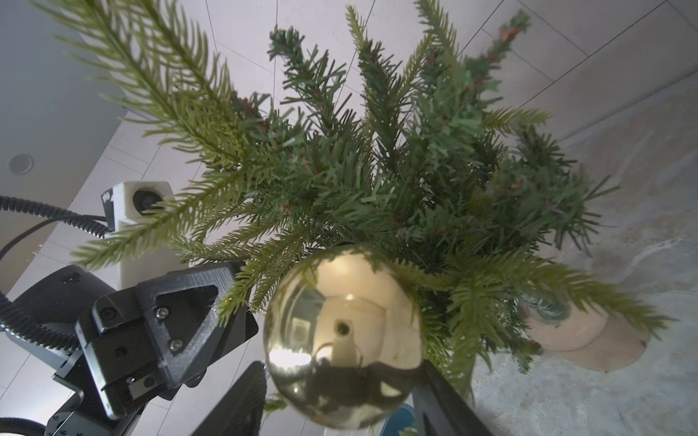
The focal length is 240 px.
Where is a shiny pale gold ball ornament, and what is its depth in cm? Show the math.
Position in the image: (343, 338)
Opposite edges: (270, 371), (416, 306)
Size in the image = √((416 - 270)² + (371 - 306)²) = 160 px
Physical size ≈ 5.3 cm
Depth = focal length · physical size / size in the image = 240 · 5.3 / 160 = 8.0 cm
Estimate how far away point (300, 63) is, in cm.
13.5
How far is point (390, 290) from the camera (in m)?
0.08
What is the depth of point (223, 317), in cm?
15.5
